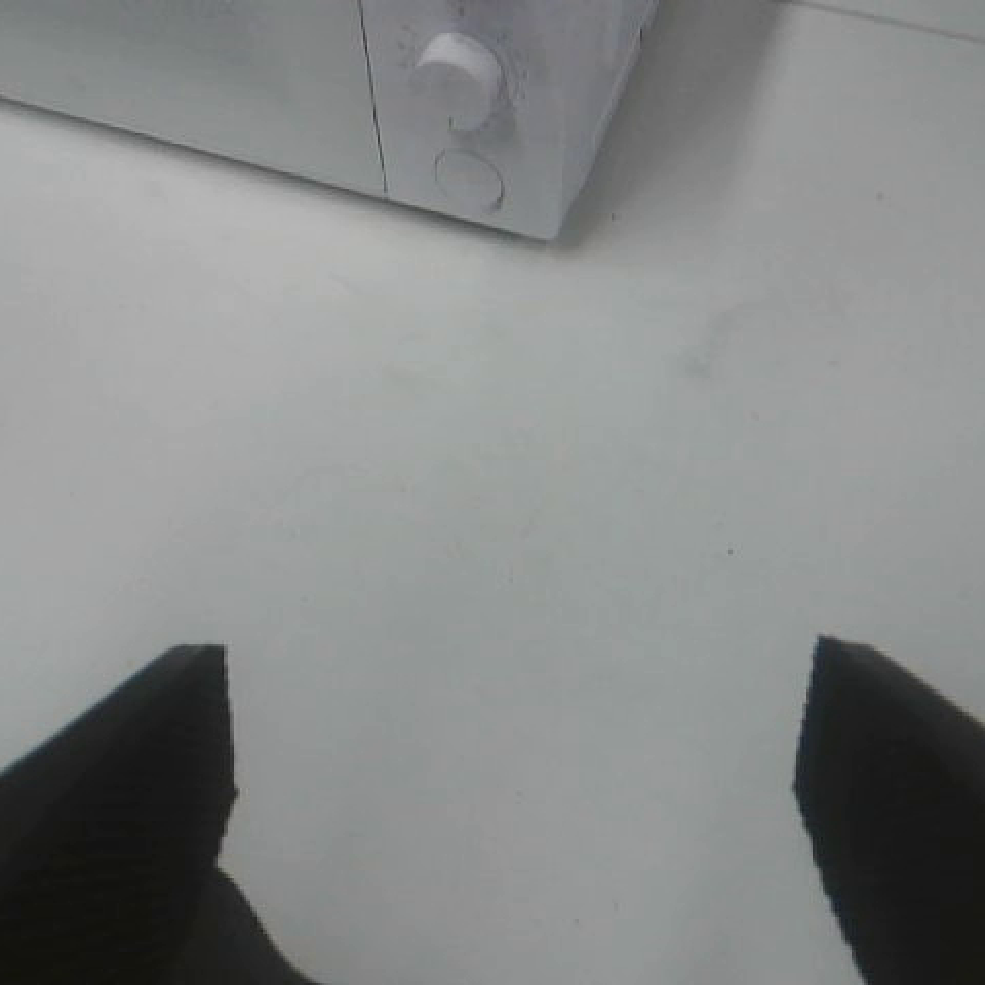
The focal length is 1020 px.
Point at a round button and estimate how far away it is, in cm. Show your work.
Position in the image: (460, 72)
Edges: (426, 45), (493, 111)
Span in pixels = √((493 - 426)² + (111 - 45)²) = 94 px
True span ≈ 3.9 cm
Depth = focal length · true span / span in pixels = 1020 · 3.9 / 94 = 42.3 cm
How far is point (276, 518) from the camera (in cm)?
46.0
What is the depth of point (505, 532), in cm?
45.6
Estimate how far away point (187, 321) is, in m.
0.515
